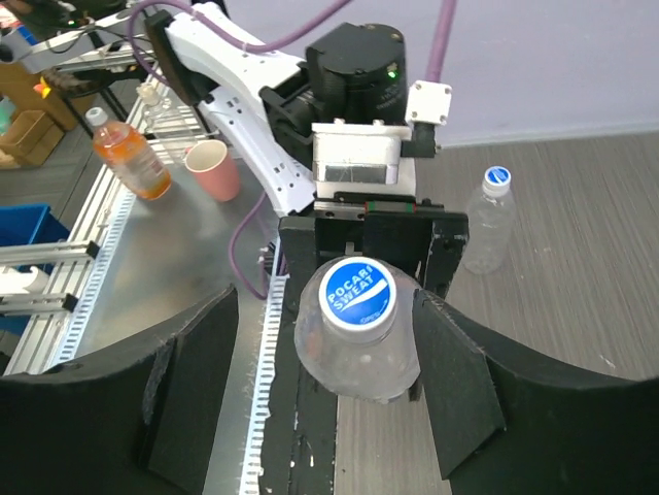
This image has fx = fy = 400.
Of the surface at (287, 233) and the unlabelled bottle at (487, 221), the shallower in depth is the surface at (287, 233).
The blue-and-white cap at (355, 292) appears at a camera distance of 15 centimeters.
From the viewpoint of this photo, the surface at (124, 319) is 72 centimeters away.
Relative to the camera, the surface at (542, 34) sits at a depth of 67 centimeters.
